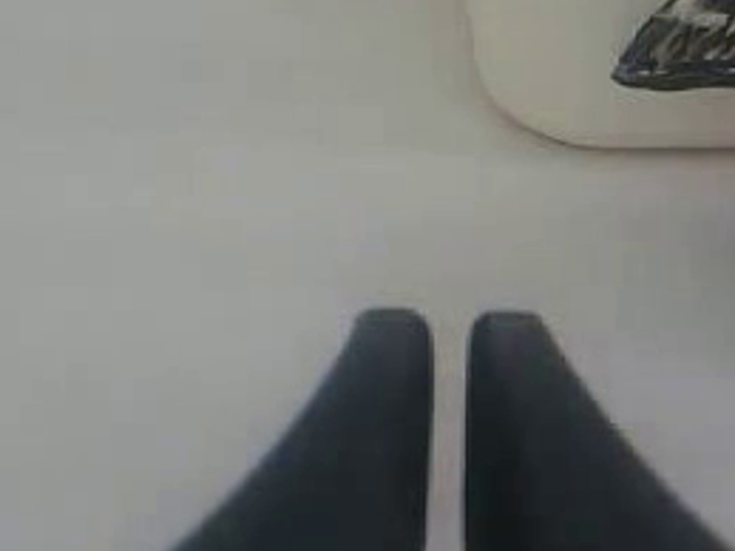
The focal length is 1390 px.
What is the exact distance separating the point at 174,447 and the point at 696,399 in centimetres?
14.2

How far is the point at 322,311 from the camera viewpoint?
0.42 m

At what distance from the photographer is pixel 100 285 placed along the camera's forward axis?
1.405ft

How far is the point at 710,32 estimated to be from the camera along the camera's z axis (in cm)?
44.6

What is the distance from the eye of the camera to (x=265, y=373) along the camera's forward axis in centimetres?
39.9

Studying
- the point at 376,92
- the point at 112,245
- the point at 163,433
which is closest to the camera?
the point at 163,433

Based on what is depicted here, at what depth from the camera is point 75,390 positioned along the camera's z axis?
15.53 inches

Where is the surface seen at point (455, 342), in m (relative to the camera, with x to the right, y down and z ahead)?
(0.007, 0.005, 0.108)

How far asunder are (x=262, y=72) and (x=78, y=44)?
7.5cm

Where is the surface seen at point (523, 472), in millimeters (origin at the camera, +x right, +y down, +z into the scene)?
(10, 12, 89)

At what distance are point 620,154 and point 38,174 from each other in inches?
7.80

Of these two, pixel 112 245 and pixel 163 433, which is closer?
pixel 163 433

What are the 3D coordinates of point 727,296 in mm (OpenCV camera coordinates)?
(110, 7, 424)

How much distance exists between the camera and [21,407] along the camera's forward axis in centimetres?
39.0

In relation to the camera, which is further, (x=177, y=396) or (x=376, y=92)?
(x=376, y=92)

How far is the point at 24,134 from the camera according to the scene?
19.37 inches

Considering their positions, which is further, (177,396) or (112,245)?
(112,245)

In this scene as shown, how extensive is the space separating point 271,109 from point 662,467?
20.7cm

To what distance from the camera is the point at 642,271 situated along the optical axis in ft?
1.42

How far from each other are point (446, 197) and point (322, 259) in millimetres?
52

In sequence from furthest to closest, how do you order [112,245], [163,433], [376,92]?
[376,92], [112,245], [163,433]

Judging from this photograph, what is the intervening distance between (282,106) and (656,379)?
18.2 centimetres

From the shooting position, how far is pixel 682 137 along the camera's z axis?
1.569 feet
